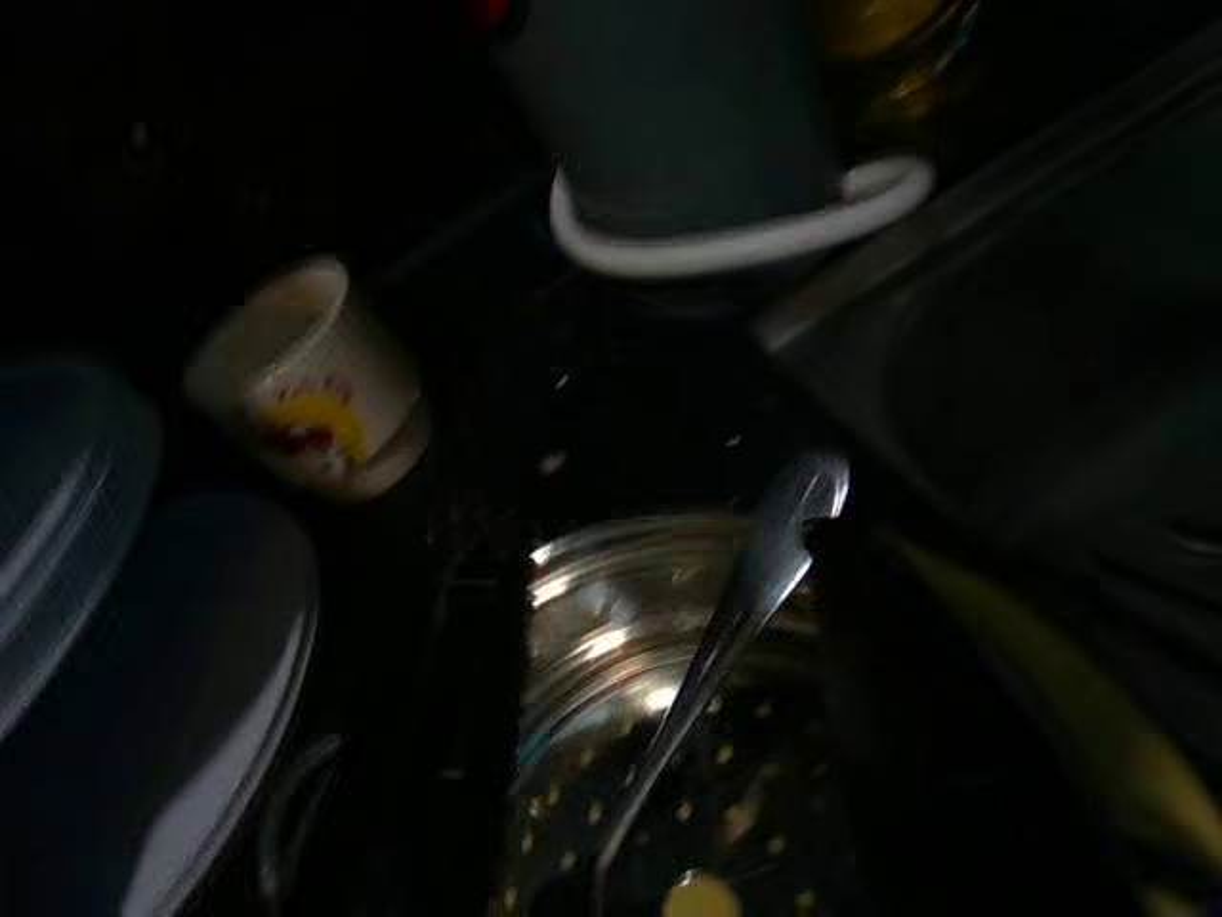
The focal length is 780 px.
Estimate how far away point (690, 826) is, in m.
0.208
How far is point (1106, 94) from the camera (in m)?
0.381
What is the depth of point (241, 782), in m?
0.273
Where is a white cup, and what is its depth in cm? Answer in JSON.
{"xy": [298, 373], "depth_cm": 32.6}
